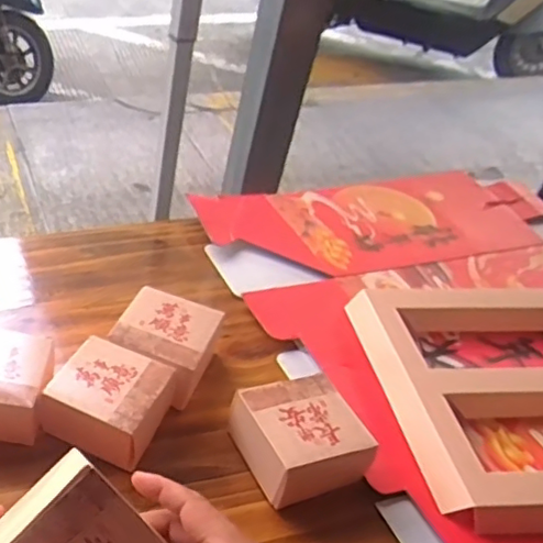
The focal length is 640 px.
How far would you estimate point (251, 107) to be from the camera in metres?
1.27

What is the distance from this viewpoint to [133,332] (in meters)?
0.57

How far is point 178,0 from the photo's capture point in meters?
1.29

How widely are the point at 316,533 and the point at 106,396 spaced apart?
0.674 ft

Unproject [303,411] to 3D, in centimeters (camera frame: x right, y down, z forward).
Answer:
(2.6, 11.8, 54.5)

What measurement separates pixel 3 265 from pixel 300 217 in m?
0.39

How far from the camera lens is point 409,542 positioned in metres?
0.53

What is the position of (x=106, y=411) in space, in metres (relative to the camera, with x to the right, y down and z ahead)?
(-0.132, 0.112, 0.493)

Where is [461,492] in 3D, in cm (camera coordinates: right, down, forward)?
(15.1, 18.4, 55.1)

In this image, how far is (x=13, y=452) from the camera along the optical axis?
0.50m

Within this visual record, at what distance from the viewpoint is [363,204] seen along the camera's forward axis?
946 mm

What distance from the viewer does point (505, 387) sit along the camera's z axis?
687 mm

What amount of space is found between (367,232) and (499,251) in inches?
6.42

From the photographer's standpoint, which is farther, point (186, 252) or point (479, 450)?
point (186, 252)

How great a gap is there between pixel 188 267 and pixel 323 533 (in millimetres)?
358

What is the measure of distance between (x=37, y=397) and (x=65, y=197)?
77.28 inches

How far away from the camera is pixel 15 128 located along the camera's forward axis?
268.4 centimetres

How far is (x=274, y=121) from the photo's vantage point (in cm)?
124.9

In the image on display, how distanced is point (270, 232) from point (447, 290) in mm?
216
